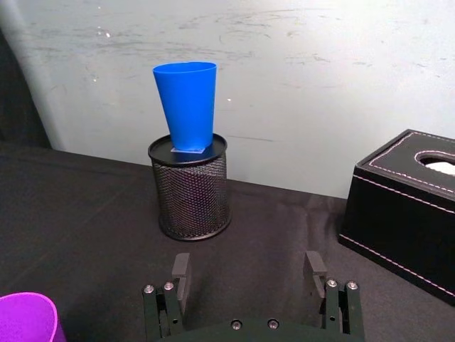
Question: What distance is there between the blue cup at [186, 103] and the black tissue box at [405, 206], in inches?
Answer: 8.3 inches

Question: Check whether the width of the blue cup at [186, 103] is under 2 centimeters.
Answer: No

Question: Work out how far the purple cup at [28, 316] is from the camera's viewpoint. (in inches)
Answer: 6.6 inches

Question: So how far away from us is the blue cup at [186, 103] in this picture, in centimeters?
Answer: 26.5 centimeters

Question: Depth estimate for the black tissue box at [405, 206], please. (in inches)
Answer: 9.1 inches

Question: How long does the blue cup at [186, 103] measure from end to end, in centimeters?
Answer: 9.7 centimeters

